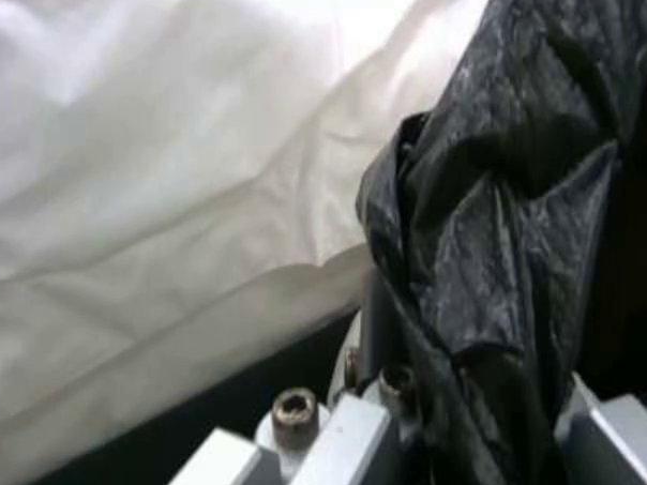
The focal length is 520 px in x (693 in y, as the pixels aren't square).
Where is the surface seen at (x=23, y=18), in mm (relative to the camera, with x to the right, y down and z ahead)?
(-118, -67, 226)

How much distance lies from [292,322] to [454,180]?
0.900 ft

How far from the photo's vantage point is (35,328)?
248 mm

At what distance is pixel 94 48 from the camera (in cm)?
23.8

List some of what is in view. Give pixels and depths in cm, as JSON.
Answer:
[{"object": "black bag", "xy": [491, 226], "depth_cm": 9.9}, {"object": "bed sheet", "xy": [117, 138], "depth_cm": 24.7}]

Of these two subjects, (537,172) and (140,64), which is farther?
(140,64)

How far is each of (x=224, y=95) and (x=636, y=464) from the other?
234mm

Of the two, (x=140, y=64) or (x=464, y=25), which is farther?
(x=464, y=25)

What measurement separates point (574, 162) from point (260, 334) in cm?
27.6

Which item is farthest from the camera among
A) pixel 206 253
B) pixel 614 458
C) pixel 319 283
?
pixel 319 283

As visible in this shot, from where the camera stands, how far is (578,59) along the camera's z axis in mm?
97

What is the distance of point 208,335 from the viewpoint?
32.2 centimetres

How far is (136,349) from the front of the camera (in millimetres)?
290

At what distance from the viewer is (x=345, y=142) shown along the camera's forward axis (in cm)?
32.2

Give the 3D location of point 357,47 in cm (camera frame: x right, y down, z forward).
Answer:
(2.1, -8.6, 30.9)

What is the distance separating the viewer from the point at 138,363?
0.296 m

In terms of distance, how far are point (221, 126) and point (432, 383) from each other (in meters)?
0.201

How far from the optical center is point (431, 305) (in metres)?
0.100
